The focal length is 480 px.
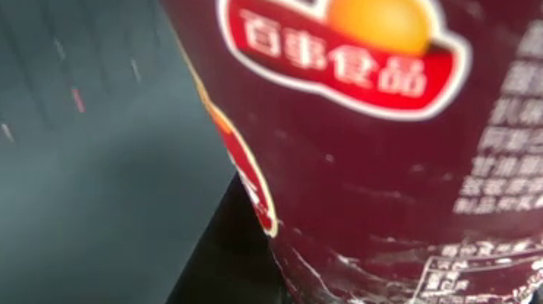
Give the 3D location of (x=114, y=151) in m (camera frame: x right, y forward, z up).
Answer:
(-0.110, 0.361, 0.001)

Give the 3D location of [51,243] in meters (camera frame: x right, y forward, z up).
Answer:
(-0.129, 0.309, -0.054)

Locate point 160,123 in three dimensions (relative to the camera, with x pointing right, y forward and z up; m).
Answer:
(-0.084, 0.383, 0.022)

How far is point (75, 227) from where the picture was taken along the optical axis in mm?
318

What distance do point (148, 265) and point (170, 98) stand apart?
147 millimetres

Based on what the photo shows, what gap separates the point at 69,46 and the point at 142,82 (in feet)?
0.242

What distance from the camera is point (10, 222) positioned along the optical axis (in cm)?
31.8

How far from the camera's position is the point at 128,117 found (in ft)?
1.258

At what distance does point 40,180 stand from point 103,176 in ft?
0.126

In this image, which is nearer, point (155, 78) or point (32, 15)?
point (32, 15)

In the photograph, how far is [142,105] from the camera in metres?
0.392

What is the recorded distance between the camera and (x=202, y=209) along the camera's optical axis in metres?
0.332

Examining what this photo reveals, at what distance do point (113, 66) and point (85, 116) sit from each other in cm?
4.3

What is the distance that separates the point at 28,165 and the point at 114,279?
11.1 cm

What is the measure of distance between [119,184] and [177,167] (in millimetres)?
40

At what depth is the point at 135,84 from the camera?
40.7cm

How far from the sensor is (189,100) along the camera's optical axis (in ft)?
1.314

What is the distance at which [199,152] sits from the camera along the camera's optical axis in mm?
367

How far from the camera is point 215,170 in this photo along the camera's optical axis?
0.358m
